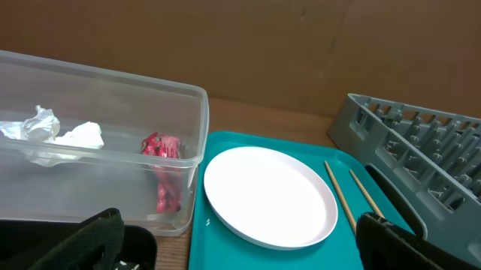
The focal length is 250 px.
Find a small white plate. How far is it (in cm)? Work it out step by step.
Position in the image: (271, 197)
Endpoints: (206, 167), (332, 230)
Apparent size = √((332 - 206)² + (230 - 167)²) = 141 px
Actual size ≈ 18.0 cm
Depth = focal length × actual size / apparent size = 250 × 18.0 / 141 = 31.9 cm
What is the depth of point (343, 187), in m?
0.408
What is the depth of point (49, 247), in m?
0.062
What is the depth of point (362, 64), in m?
0.614
